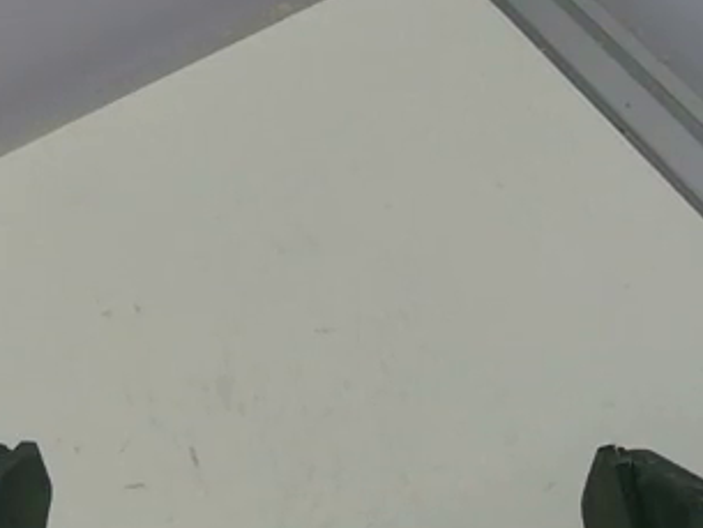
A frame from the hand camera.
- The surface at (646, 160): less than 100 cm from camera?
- yes
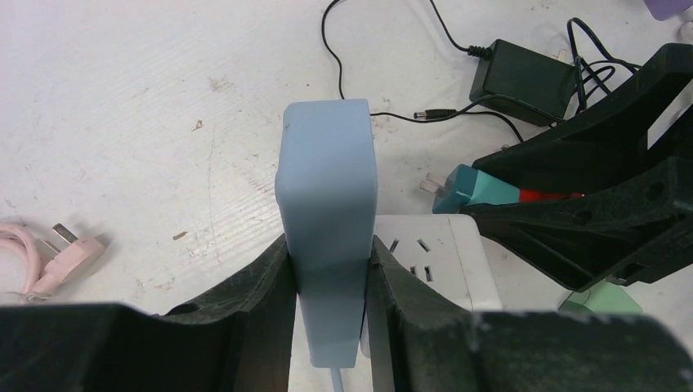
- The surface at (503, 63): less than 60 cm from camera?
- yes
